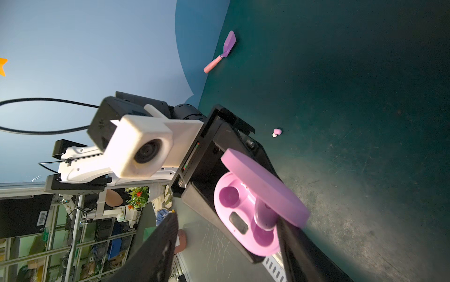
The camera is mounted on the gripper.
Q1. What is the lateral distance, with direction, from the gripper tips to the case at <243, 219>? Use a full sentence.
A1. Measured sideways from the fingers, the position of the case at <243, 219> is 1.3 cm right.

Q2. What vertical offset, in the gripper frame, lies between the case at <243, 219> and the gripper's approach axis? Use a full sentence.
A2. The TCP, moving up or down in the tool frame to center on the case at <243, 219>, needs to go 1.2 cm down.

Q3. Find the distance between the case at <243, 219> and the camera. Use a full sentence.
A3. In camera coordinates, the case at <243, 219> has a depth of 10.7 cm.

